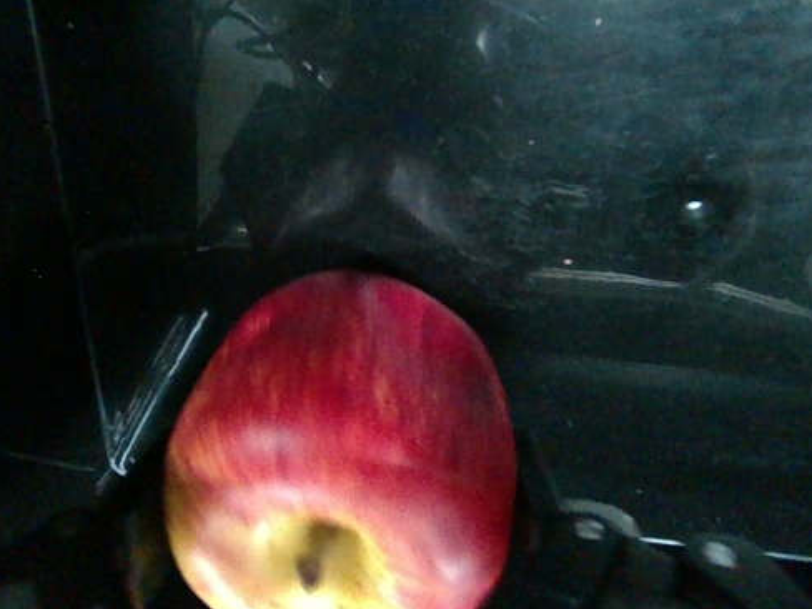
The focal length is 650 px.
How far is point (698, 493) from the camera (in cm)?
18.4
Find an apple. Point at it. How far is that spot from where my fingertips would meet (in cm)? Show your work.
Where the fingertips would meet: at (347, 475), depth ≈ 16.4 cm
Apple: at (340, 458), depth ≈ 10.8 cm
Ahead = object depth − fingertip depth = 10.8 − 16.4 = -5.6 cm
Right of the fingertips ≈ 0.2 cm
Down from the fingertips ≈ -2.4 cm
Total distance = √(ahead² + right² + down²) = √((-5.6)² + 0.2² + (-2.4)²) = 6.1 cm
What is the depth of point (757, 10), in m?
0.123
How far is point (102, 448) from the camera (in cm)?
19.6
